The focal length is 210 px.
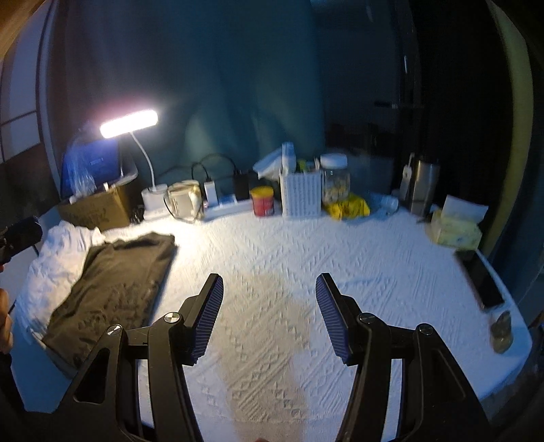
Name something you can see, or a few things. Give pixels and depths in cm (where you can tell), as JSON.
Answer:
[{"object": "shirt", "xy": [112, 285], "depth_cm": 31.5}, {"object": "white garment", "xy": [57, 251]}, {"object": "steel flask", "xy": [421, 190], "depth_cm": 41.7}, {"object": "tissue box", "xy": [455, 228]}, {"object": "phone", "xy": [482, 279]}]

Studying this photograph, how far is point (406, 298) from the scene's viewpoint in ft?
0.877

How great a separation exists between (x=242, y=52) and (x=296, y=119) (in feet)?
0.685

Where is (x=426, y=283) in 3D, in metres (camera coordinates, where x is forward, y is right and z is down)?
(0.281, 0.275, 0.109)

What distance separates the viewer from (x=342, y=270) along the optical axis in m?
0.347

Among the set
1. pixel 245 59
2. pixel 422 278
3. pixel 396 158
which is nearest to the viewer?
pixel 422 278

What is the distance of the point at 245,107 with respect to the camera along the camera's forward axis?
448 mm

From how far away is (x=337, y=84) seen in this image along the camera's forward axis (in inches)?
19.42

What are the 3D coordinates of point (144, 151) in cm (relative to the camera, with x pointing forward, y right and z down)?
(51.1, -36.5, -20.3)

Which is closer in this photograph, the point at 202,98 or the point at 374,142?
the point at 202,98

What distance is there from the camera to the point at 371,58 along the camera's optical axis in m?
0.422

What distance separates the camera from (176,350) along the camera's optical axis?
6.0cm

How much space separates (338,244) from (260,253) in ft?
0.519

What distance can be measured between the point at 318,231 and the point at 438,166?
0.337m

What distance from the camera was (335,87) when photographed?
50.0 cm

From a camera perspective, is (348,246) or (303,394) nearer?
(303,394)

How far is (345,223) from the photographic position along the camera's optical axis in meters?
0.469

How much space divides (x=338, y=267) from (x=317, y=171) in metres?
0.223
